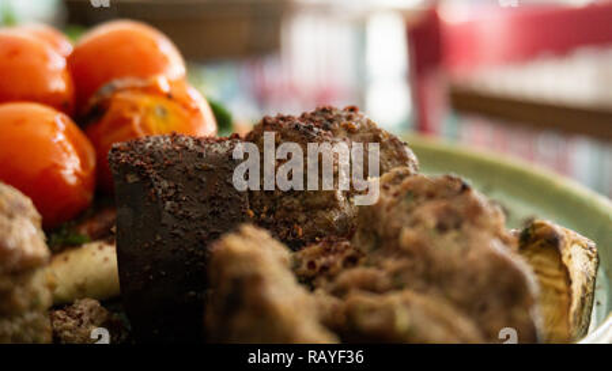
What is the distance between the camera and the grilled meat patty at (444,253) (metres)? From the lens, the grilled meat patty at (444,253) is about 0.162 metres away.
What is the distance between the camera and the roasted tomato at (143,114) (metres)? From the lens, the roasted tomato at (143,114) is about 0.262 metres away.
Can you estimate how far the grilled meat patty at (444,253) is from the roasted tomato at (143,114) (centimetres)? A straight line from the roasted tomato at (143,114) to the grilled meat patty at (444,253) would be 12.6 centimetres long.
